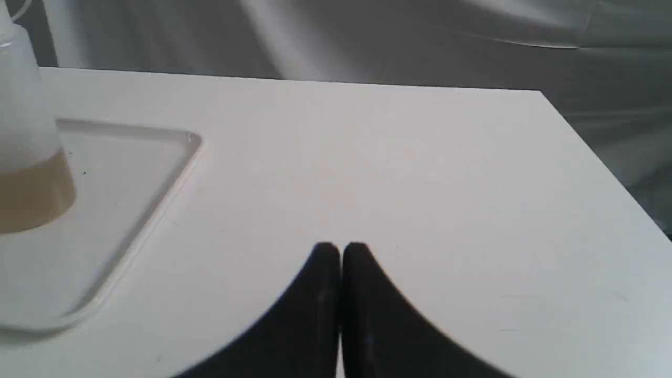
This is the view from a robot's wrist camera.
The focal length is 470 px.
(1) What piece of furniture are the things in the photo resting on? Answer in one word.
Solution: Table
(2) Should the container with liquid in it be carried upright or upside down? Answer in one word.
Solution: Upright
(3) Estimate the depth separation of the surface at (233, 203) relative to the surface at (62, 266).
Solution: Around 8.1 cm, I think.
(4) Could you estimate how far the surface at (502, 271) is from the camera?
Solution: The depth is 37.7 cm.
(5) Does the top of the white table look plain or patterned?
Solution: Plain, with no pattern
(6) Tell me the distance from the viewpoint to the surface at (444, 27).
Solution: It's roughly 87.3 cm from the lens.
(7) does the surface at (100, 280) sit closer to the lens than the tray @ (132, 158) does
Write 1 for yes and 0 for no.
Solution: 1
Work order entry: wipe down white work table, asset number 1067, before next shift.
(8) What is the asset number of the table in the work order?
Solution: Asset number 1067
